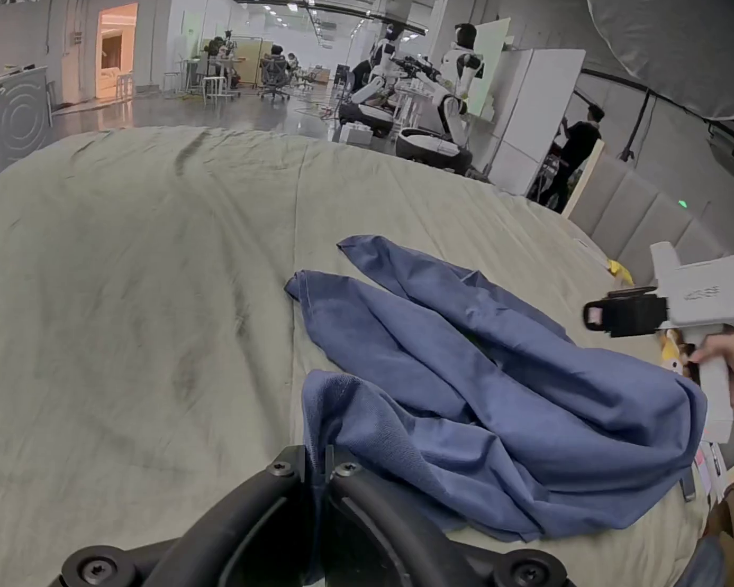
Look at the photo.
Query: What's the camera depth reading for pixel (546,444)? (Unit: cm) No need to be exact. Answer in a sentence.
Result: In this image, the depth of pixel (546,444) is roughly 19 cm.
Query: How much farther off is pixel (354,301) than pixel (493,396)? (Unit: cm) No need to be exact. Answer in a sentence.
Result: In this image, pixel (354,301) is behind pixel (493,396) by roughly 6 cm.
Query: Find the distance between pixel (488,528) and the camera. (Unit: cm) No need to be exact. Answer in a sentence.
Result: Pixel (488,528) has a depth from the camera of 16 cm.
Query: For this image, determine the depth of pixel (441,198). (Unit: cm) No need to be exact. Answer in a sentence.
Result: From the viewpoint of this photo, pixel (441,198) is 68 cm away.
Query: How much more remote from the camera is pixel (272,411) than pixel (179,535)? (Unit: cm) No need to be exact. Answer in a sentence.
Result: The depth of pixel (272,411) minus the depth of pixel (179,535) comes out to 8 cm.
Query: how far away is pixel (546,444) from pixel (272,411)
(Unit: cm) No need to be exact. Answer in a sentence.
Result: The actual distance between pixel (272,411) and pixel (546,444) is close to 21 cm.
